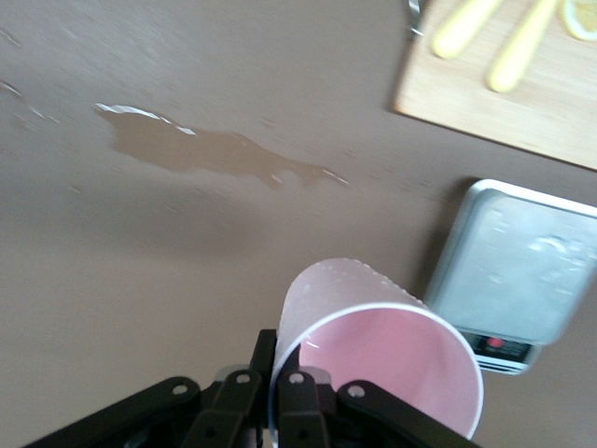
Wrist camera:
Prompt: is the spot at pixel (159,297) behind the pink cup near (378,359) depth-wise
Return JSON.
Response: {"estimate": true}

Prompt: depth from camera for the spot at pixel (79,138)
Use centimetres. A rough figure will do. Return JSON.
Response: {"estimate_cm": 32}

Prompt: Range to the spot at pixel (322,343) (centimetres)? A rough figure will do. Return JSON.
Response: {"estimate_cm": 22}

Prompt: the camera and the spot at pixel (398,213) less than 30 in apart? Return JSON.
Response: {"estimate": true}

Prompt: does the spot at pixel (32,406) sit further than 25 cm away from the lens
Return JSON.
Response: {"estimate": true}

